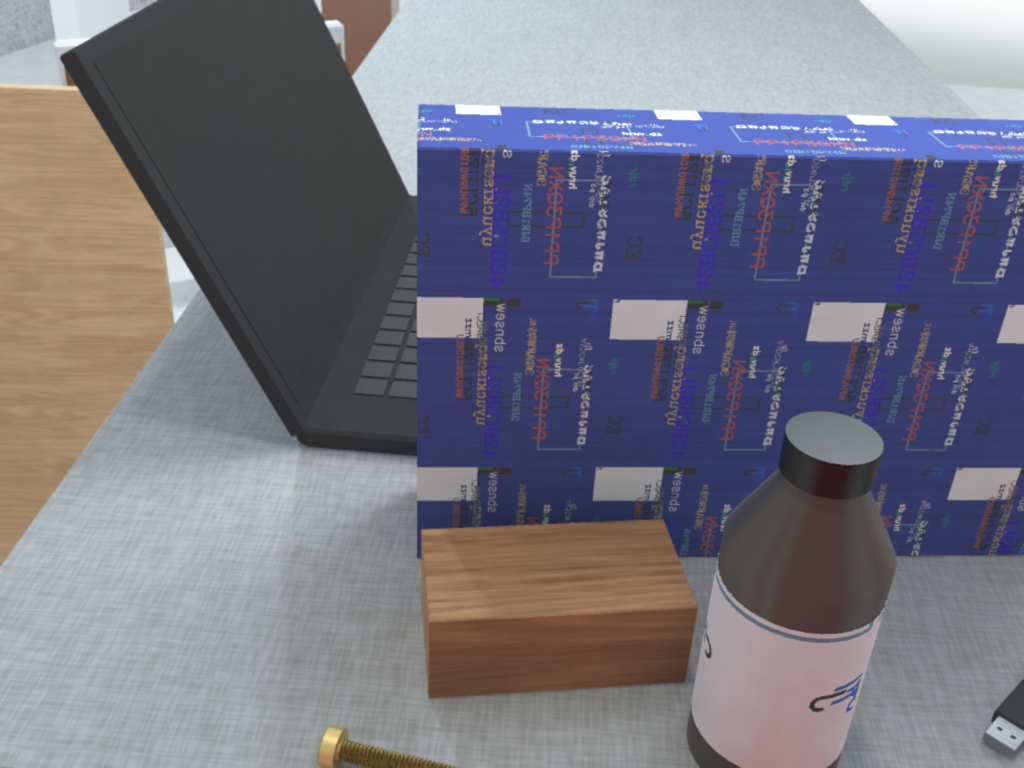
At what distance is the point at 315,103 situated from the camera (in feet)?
2.340

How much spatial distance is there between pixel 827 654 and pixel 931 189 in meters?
0.184

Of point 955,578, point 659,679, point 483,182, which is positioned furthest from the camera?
point 955,578

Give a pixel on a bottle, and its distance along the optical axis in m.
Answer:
[794,604], 0.338 m

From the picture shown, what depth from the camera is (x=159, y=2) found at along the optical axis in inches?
21.70

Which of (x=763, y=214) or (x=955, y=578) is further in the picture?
(x=955, y=578)

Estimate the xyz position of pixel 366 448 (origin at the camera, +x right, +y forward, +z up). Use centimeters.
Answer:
(-7.5, 55.8, -3.3)

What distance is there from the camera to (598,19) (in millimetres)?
1463

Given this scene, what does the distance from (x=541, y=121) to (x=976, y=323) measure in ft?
0.646

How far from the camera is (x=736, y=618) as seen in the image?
1.168 ft

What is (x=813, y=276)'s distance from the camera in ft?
1.405

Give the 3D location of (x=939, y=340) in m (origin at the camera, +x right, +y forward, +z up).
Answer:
(0.177, 0.447, 0.018)

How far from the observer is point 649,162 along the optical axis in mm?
399

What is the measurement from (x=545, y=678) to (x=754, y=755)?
8.7cm

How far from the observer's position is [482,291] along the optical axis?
422mm

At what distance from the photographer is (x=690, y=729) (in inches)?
15.86

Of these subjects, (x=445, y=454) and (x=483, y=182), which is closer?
(x=483, y=182)

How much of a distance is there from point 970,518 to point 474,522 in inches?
9.02
